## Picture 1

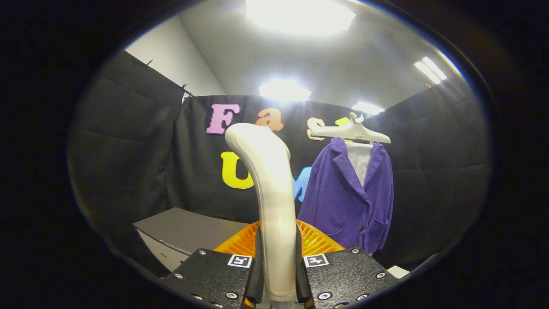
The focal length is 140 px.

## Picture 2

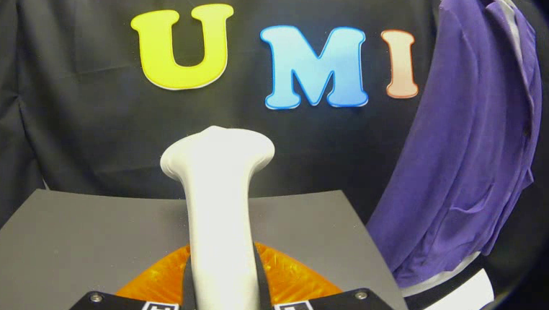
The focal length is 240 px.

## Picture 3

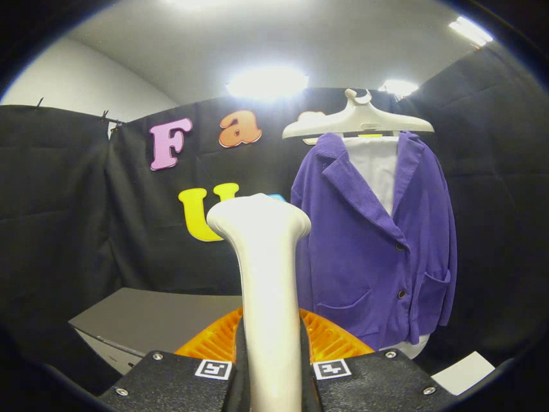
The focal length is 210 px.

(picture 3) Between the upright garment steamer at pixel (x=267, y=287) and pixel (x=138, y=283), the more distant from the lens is pixel (x=138, y=283).
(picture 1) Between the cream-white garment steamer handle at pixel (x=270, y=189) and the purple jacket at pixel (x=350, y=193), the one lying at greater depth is the purple jacket.
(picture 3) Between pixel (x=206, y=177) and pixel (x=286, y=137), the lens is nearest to pixel (x=286, y=137).
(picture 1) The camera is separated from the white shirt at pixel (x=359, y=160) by 46.5 cm.
